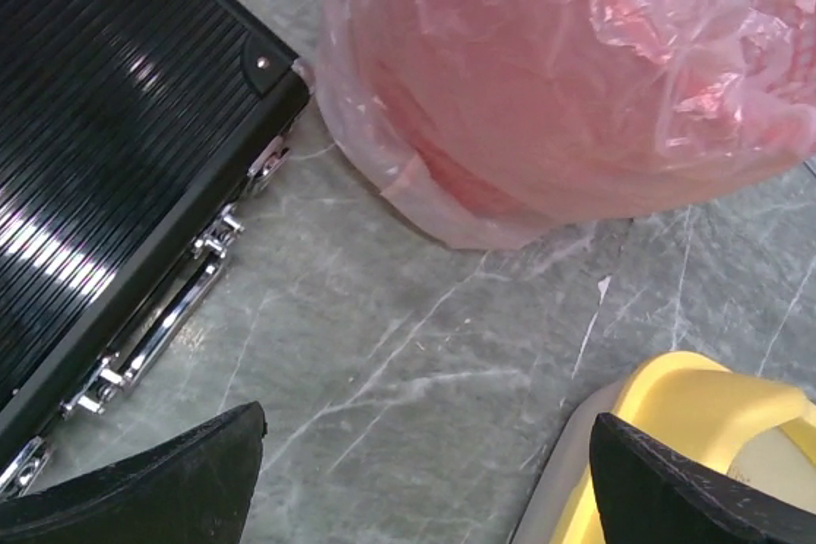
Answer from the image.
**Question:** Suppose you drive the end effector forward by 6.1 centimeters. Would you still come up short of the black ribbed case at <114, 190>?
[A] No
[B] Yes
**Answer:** [B] Yes

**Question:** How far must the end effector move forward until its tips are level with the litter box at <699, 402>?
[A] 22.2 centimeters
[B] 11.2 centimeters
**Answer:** [B] 11.2 centimeters

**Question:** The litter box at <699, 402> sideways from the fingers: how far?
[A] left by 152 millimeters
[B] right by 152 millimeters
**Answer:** [B] right by 152 millimeters

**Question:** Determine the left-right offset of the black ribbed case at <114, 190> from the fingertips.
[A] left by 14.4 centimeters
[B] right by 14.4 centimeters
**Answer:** [A] left by 14.4 centimeters

